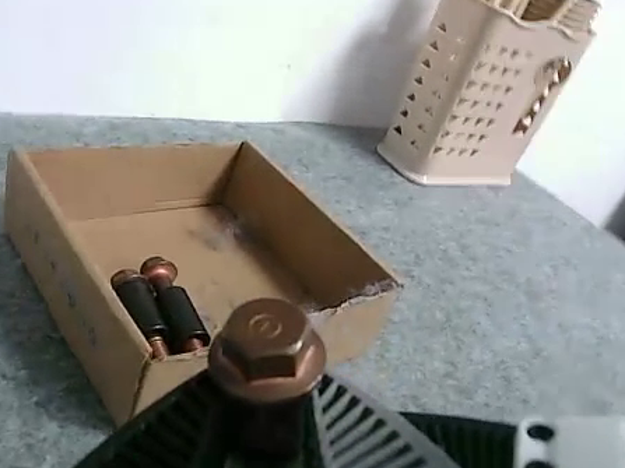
If you guide a person facing the camera toward the cardboard box at x=88, y=211 by clock directions, with 12 straight ahead, is it closer to 9 o'clock or 3 o'clock? -> 3 o'clock
Is a left pan the correct fix for the cardboard box at x=88, y=211 being off-centre? -> yes
